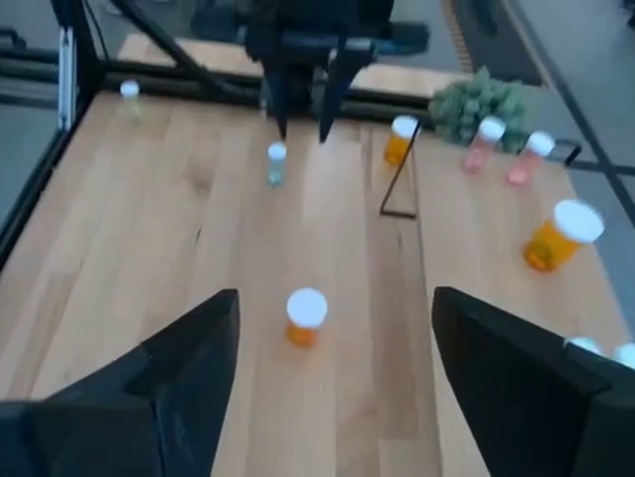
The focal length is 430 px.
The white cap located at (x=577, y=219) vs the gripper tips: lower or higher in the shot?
higher
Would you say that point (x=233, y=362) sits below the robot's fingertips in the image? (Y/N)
Y
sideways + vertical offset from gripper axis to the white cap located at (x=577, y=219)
0.257 metres to the right, 0.071 metres down
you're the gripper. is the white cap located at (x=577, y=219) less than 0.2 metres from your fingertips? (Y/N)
N
